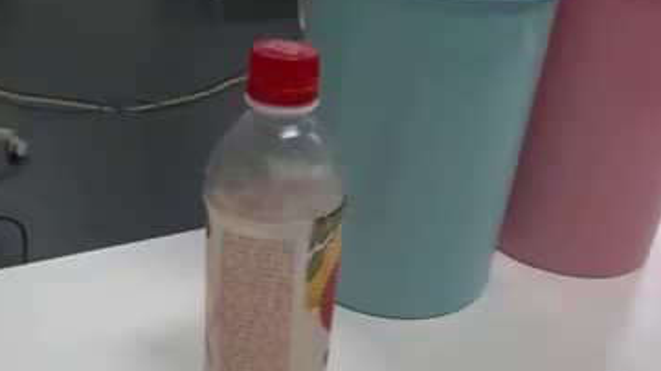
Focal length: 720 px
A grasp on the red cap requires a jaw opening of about 1.1 inches.
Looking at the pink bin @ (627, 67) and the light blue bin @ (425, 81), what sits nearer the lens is the light blue bin.
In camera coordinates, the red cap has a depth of 11.8 inches.
